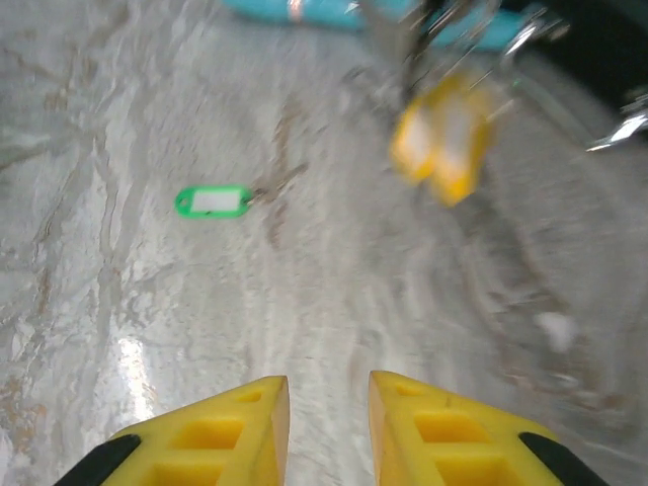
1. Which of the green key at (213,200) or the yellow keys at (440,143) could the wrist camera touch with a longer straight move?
The green key.
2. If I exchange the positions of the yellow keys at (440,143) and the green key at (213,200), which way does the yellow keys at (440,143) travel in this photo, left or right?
Left.
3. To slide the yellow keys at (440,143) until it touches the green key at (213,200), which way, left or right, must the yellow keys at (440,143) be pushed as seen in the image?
Left.
